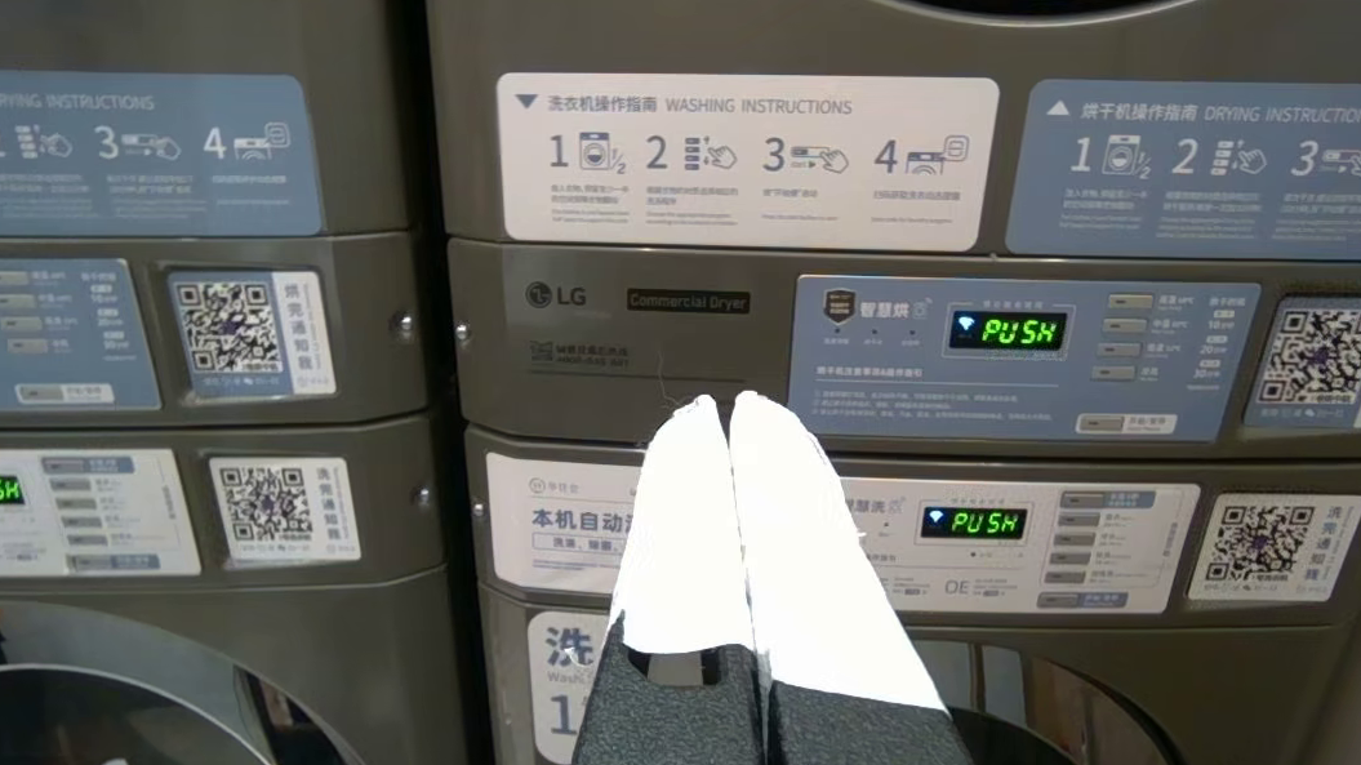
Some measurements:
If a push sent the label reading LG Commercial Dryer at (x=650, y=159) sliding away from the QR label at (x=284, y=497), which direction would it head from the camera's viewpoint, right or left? right
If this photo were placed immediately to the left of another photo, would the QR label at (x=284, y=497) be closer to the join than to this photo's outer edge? no
